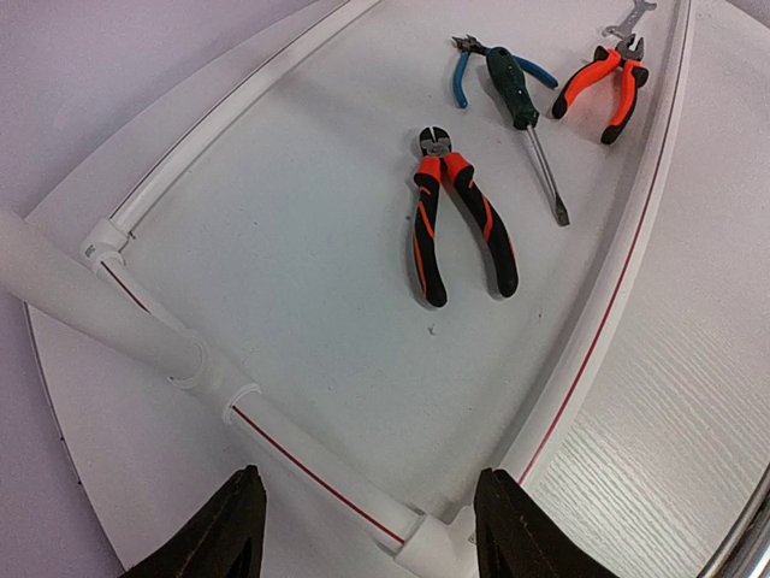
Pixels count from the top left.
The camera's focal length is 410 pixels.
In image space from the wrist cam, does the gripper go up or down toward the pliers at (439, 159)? Up.
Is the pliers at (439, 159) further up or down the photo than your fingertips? Up.
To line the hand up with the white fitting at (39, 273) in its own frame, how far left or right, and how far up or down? 125 mm left and 40 mm up.
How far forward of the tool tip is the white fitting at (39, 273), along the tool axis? 47 mm.
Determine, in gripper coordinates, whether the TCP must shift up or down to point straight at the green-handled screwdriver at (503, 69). Up.
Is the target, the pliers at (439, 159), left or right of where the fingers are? Right.
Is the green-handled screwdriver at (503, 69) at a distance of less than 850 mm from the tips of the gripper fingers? Yep.
